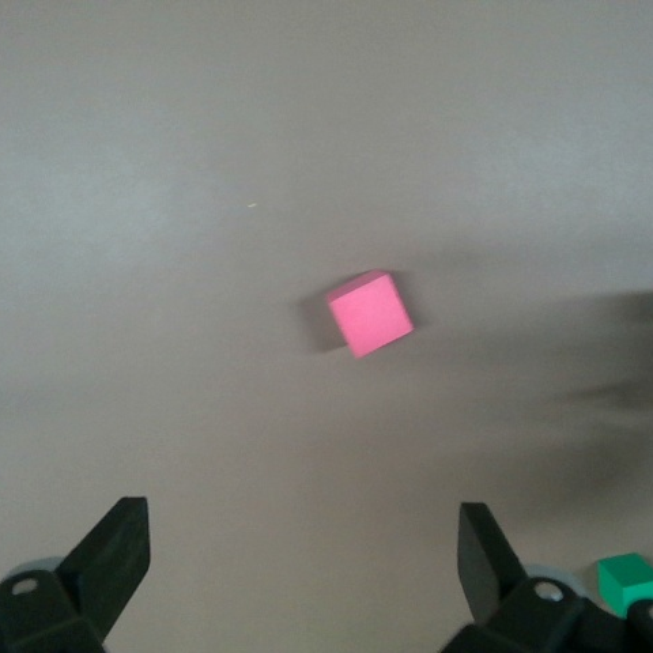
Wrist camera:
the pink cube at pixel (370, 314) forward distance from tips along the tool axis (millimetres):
329
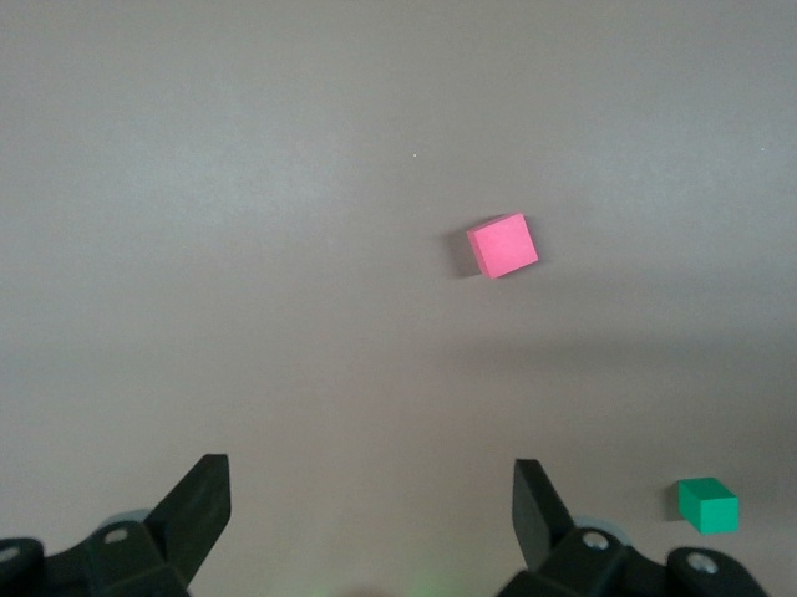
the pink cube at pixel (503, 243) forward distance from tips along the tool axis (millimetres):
403
